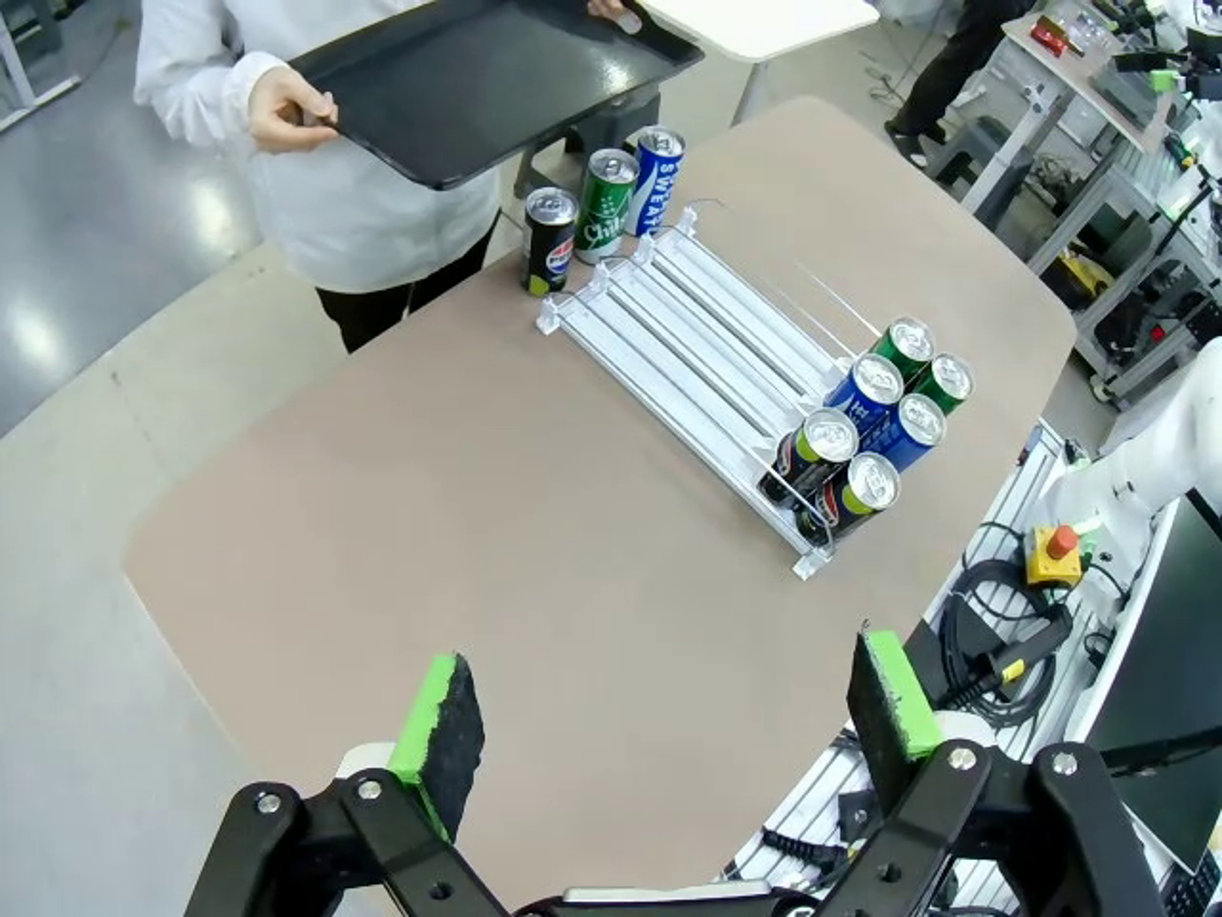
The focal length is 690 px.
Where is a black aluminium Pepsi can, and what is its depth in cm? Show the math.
Position in the image: (548, 234)
Opposite edges: (523, 241), (573, 244)
Apparent span = sqrt((573 - 523)^2 + (244 - 241)^2) = 50 px
Actual span: about 5.0 cm
Depth = focal length * actual span / apparent span = 690 * 5.0 / 50 = 69.0 cm
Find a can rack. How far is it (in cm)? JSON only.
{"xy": [728, 371], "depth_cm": 73.1}
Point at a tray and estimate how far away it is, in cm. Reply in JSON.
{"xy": [451, 85], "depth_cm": 54.6}
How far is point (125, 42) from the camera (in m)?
2.188
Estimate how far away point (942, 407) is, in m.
0.620
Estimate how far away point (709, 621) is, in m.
0.627
